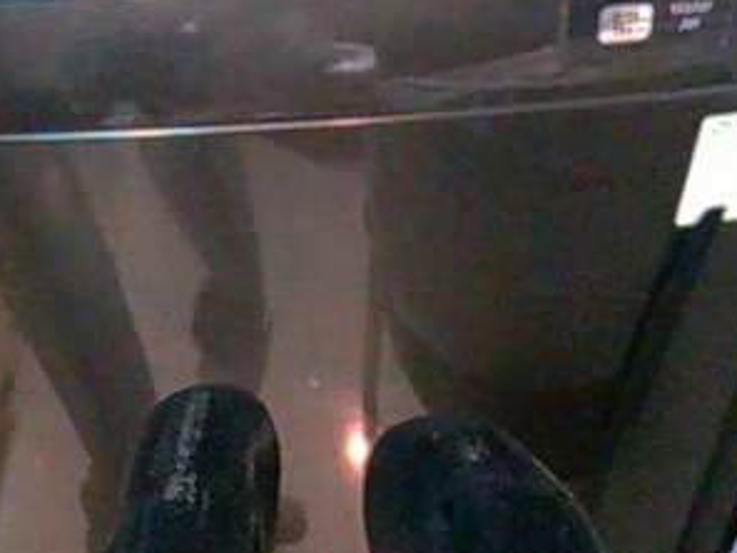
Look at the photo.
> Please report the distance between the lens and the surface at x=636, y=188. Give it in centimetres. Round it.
39 cm
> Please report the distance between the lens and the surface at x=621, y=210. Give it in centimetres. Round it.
39 cm
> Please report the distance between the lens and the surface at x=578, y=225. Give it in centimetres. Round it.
39 cm
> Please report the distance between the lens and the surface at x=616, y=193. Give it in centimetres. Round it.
39 cm
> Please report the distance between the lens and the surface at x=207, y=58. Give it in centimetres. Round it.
35 cm
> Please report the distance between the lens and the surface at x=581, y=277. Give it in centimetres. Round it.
41 cm
